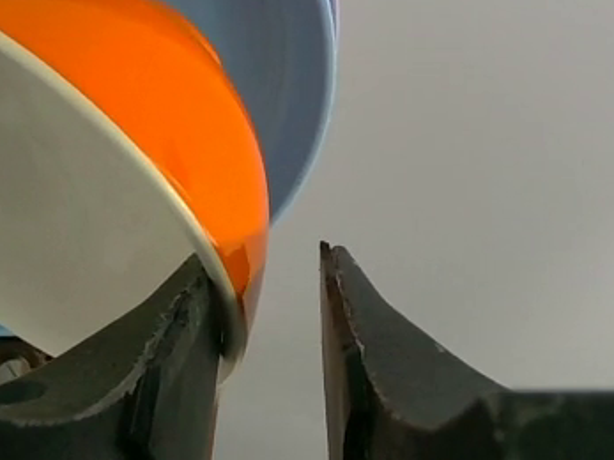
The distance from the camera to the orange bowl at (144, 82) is 10.9 cm.
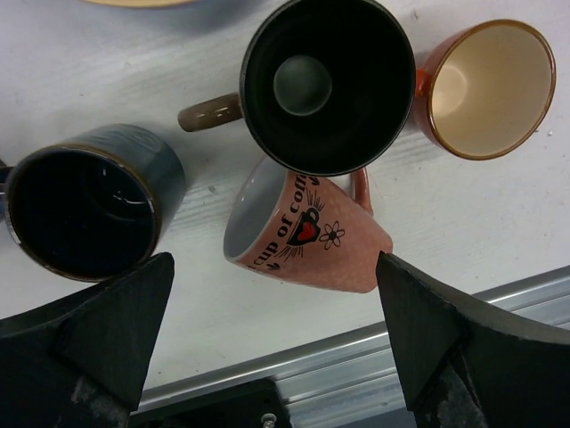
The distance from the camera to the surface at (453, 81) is 21.1 cm.
